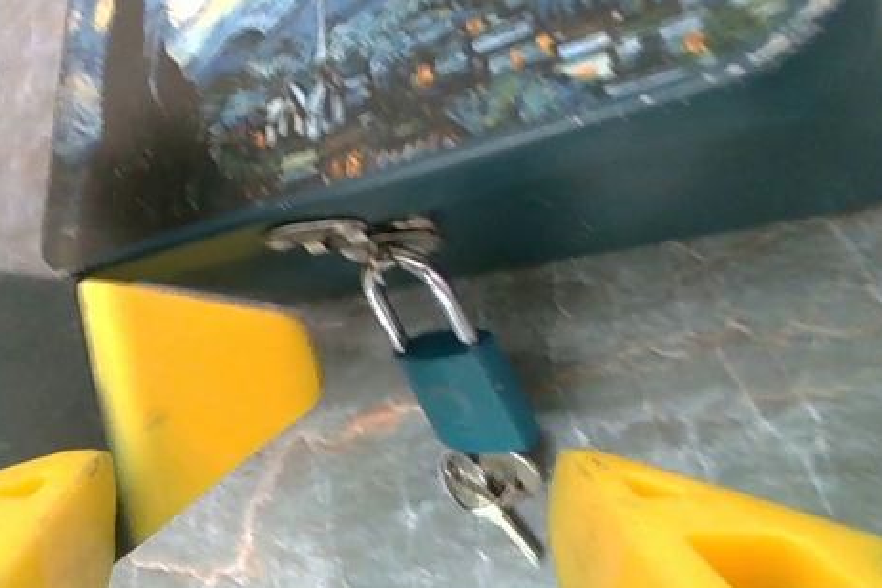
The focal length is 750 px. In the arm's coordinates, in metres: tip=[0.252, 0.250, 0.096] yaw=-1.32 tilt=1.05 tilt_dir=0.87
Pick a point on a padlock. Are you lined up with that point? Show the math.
Padlock: pixel (468, 392)
Where the gripper would land if it went straight down: (383, 483)
Gap right in the picture ≈ -0.020 m (measured parallel to the ground, though from here the point appears right of the landing spot)
Gap up in the picture ≈ 0.015 m
Picture right, in the arm's axes = (cos(yaw), sin(yaw)) = (cos(-1.32), sin(-1.32)) = (0.248, -0.969)
Picture up, in the arm's axes = (-sin(yaw), cos(yaw)) = (0.969, 0.248)
Move = gap right × picture right + gap up × picture up = -0.020 × (0.248, -0.969) + 0.015 × (0.969, 0.248) = (0.010, 0.023) m
New position = tip + move = (0.252, 0.250) + (0.010, 0.023) = (0.262, 0.273) m
Distance to move = √(0.010² + 0.023²) = 0.025 m
Lined up (within 0.02 m)? 0.025 ≥ 0.02, so no
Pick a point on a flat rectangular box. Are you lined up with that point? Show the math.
Flat rectangular box: pixel (480, 0)
Where the gripper would land if it went straight down: (383, 483)
Gap right in the picture ≈ 0.021 m
Gap up in the picture ≈ 0.064 m
Picture right, in the arm's axes = (cos(yaw), sin(yaw)) = (cos(-1.32), sin(-1.32)) = (0.248, -0.969)
Picture up, in the arm's axes = (-sin(yaw), cos(yaw)) = (0.969, 0.248)
Move = gap right × picture right + gap up × picture up = 0.021 × (0.248, -0.969) + 0.064 × (0.969, 0.248) = (0.067, -0.004) m
New position = tip + move = (0.252, 0.250) + (0.067, -0.004) = (0.319, 0.246) m
Distance to move = √(0.067² + (-0.004)²) = 0.067 m
Lined up (within 0.02 m)? 0.067 ≥ 0.02, so no
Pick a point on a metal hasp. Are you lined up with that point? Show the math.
Metal hasp: pixel (356, 233)
Where the gripper would land if it went straight down: (383, 483)
Gap right in the picture ≈ -0.015 m
Gap up in the picture ≈ 0.040 m
Picture right, in the arm's axes = (cos(yaw), sin(yaw)) = (cos(-1.32), sin(-1.32)) = (0.248, -0.969)
Picture up, in the arm's axes = (-sin(yaw), cos(yaw)) = (0.969, 0.248)
Move = gap right × picture right + gap up × picture up = -0.015 × (0.248, -0.969) + 0.040 × (0.969, 0.248) = (0.035, 0.024) m
New position = tip + move = (0.252, 0.250) + (0.035, 0.024) = (0.287, 0.274) m
Distance to move = √(0.035² + 0.024²) = 0.042 m
Lined up (within 0.02 m)? 0.042 ≥ 0.02, so no
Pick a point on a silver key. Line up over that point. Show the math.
Silver key: pixel (489, 487)
Where the gripper would land if it went straight down: (383, 483)
Gap right in the picture ≈ -0.033 m (measured parallel to the ground, though from here the point appears right of the landing spot)
Gap up in the picture ≈ -0.003 m
Picture right, in the arm's axes = (cos(yaw), sin(yaw)) = (cos(-1.32), sin(-1.32)) = (0.248, -0.969)
Picture up, in the arm's axes = (-sin(yaw), cos(yaw)) = (0.969, 0.248)
Move = gap right × picture right + gap up × picture up = -0.033 × (0.248, -0.969) + (-0.003) × (0.969, 0.248) = (-0.011, 0.031) m
New position = tip + move = (0.252, 0.250) + (-0.011, 0.031) = (0.241, 0.281) m
Distance to move = √((-0.011)² + 0.031²) = 0.033 m
Lined up to begin with (within 0.02 m)? 0.033 ≥ 0.02, so no
